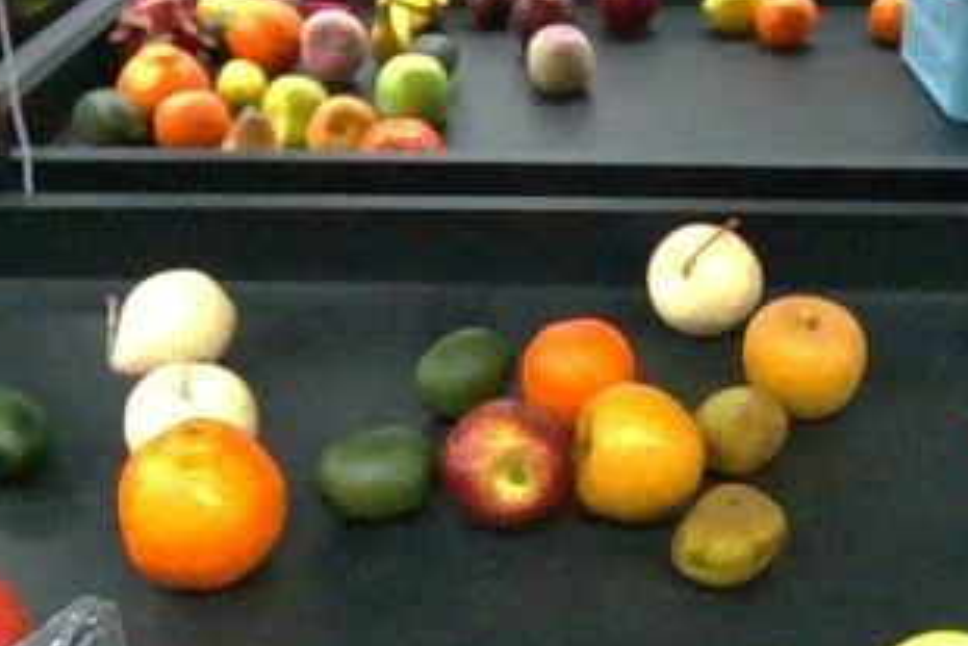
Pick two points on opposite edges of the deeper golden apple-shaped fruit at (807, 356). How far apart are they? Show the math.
Actual size ≈ 9.2 cm
Edges: (761, 309), (851, 400)
Size in the image = √((851 - 761)² + (400 - 309)²) = 128 px
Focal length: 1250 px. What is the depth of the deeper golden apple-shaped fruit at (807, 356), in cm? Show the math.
Depth = focal length × actual size / size in the image = 1250 × 9.2 / 128 = 89.8 cm
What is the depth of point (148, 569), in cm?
71.9
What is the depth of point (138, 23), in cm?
161.9
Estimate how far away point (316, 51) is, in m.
1.591
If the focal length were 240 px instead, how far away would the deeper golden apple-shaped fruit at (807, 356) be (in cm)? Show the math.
Depth = focal length × actual size / size in the image = 240 × 9.2 / 128 = 17.2 cm
